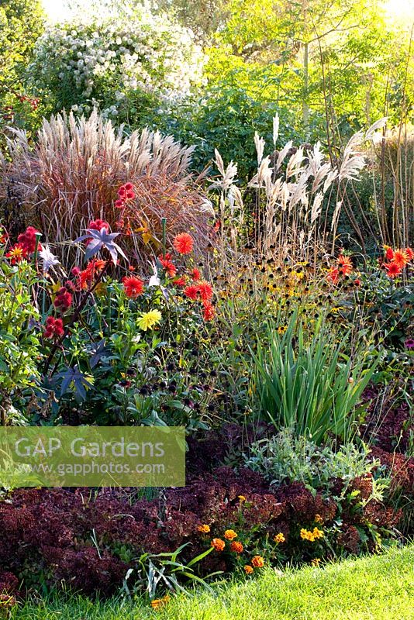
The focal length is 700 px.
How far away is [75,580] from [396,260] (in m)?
2.94

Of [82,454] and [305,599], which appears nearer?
[305,599]

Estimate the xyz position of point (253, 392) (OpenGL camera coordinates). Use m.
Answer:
(0.25, -0.44, -3.74)

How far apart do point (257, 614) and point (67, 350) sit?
1.76 m

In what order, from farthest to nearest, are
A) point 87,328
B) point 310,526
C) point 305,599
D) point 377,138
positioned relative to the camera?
1. point 377,138
2. point 87,328
3. point 310,526
4. point 305,599

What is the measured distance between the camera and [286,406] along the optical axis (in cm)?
346

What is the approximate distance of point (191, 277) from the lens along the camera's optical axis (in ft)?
14.1

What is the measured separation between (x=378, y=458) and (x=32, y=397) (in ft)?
5.44

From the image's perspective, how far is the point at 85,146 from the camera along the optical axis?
197 inches

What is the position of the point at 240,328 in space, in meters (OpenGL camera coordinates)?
(0.18, -0.10, -3.84)

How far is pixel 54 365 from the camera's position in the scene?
3666 millimetres

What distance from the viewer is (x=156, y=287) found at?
3.74m

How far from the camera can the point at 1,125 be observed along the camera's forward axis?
8883 mm

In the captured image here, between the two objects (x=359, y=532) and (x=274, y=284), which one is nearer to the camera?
(x=359, y=532)

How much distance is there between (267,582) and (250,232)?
4.65 m

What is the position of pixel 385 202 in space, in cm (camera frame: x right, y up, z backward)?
(232, 139, -913)

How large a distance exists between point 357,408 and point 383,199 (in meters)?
2.39

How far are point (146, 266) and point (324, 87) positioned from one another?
237cm

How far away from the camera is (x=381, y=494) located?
326 cm

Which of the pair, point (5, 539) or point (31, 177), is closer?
point (5, 539)

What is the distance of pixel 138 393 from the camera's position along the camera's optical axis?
324cm

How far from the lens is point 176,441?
3.27m

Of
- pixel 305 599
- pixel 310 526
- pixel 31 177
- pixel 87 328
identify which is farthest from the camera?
pixel 31 177
